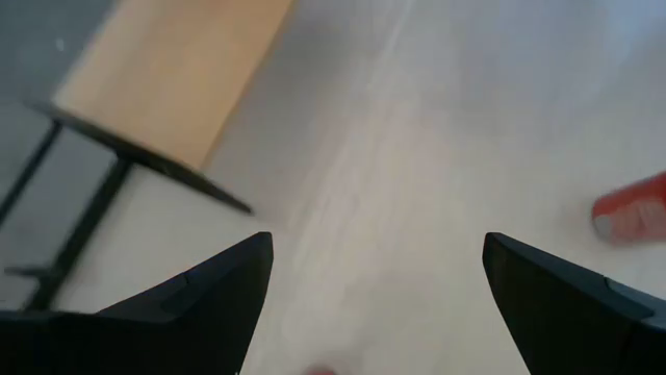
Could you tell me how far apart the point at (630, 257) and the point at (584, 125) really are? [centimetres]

16.3 cm

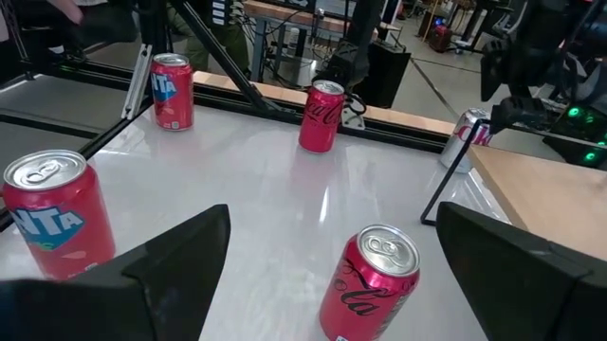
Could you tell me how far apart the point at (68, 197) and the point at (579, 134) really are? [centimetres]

356.3 cm

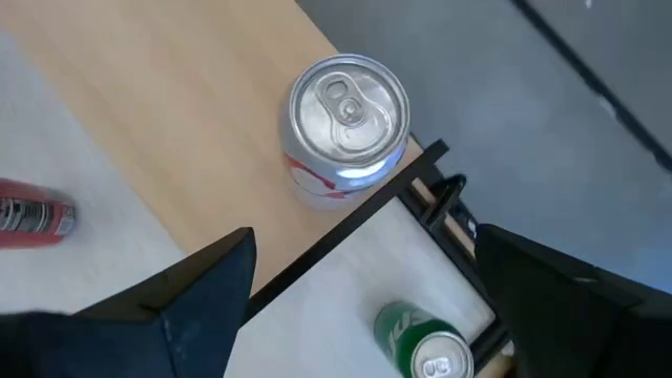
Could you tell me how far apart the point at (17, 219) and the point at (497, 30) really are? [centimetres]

162.8 cm

